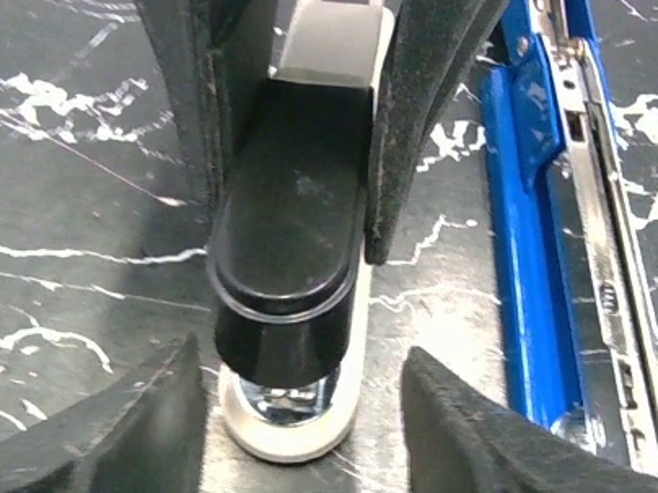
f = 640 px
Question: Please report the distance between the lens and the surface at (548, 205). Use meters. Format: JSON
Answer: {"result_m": 0.200}

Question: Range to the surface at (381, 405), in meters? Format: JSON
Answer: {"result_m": 0.176}

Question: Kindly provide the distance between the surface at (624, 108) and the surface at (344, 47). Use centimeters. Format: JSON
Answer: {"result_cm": 13.4}

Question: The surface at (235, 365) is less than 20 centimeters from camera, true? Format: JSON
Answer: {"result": true}

